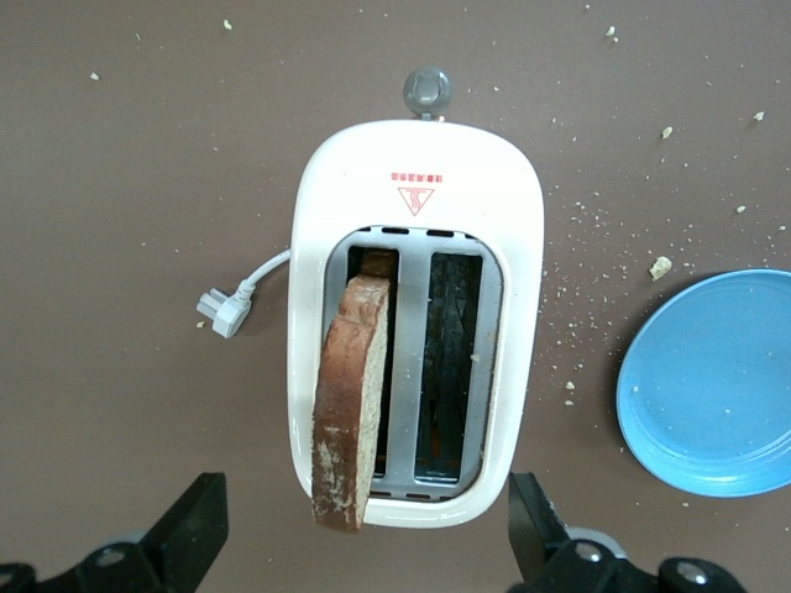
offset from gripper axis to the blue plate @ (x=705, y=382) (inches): 10.7 right, then 1.1 down
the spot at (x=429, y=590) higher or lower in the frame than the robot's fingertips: lower
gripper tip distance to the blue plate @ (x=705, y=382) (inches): 14.4
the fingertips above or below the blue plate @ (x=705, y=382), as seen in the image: below
